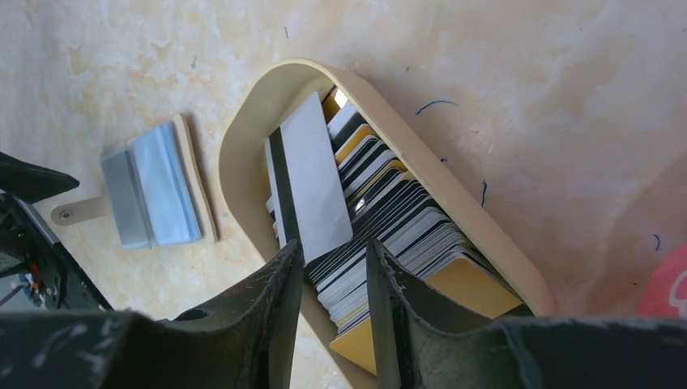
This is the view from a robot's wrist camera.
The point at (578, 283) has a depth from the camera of 154 mm.
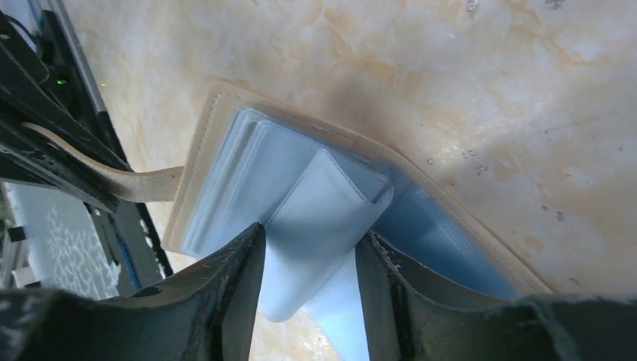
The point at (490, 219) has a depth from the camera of 119 mm.
